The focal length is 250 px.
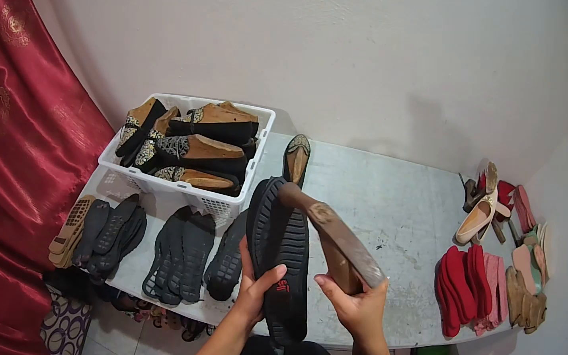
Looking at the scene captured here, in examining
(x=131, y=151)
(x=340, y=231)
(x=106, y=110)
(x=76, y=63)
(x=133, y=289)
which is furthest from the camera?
(x=106, y=110)

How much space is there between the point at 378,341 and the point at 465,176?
3.148 feet

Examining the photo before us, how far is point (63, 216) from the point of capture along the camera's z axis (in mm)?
644

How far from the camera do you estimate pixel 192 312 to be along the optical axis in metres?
0.51

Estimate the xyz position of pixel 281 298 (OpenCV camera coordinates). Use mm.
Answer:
(-1, 164, 307)

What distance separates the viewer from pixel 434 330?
0.52 m

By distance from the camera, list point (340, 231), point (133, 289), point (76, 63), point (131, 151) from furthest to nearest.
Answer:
point (76, 63)
point (131, 151)
point (133, 289)
point (340, 231)

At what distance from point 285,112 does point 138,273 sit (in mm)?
692

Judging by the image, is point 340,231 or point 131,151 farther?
point 131,151

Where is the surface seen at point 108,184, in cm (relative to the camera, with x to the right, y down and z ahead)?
(-59.9, 2.5, 68.6)

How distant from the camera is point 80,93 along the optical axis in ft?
2.29

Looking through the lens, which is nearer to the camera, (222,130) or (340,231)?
(340,231)

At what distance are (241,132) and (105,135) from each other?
700 millimetres

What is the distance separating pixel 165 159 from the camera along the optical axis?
61.2 cm

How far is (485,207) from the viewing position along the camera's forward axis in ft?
2.23

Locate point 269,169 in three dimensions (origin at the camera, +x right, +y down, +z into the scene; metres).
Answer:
(-0.049, -0.025, 0.812)

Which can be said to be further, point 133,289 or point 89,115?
point 89,115

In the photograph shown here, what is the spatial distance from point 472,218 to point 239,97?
960 mm

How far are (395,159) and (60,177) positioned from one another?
4.275ft

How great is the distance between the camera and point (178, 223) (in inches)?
24.21

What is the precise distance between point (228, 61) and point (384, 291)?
740 millimetres

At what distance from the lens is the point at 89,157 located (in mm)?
754

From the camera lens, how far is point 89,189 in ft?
2.16
